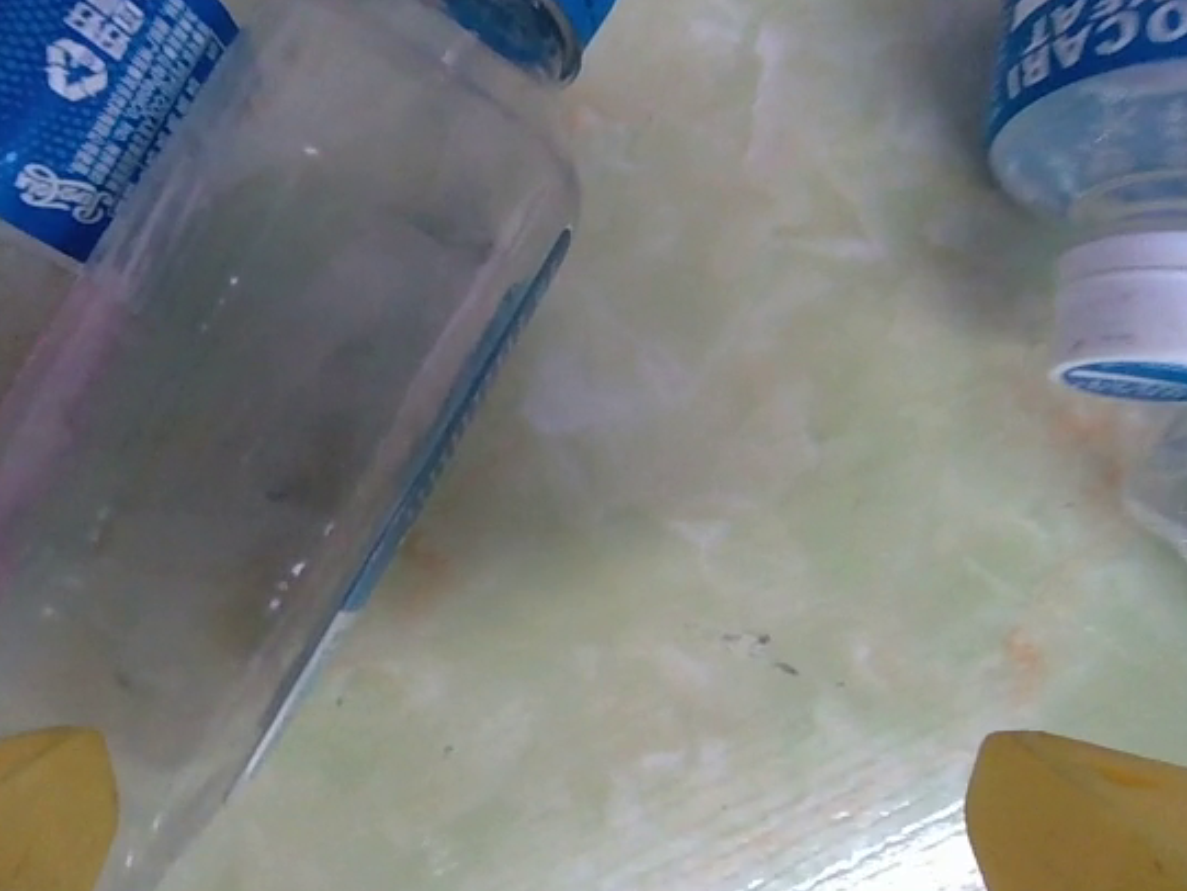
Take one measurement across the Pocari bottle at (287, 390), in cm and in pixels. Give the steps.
Physical span ≈ 5.0 cm
Endpoints: (95, 266), (428, 482)
Apparent span = √((428 - 95)² + (482 - 266)²) = 397 px
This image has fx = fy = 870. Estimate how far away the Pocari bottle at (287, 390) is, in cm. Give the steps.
Depth = focal length × physical span / apparent span = 870 × 5.0 / 397 = 11.0 cm
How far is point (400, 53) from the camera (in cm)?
11.0
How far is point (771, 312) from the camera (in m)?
0.172
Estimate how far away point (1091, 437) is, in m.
0.179
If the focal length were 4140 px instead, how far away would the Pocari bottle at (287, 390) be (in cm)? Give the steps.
Depth = focal length × physical span / apparent span = 4140 × 5.0 / 397 = 52.1 cm
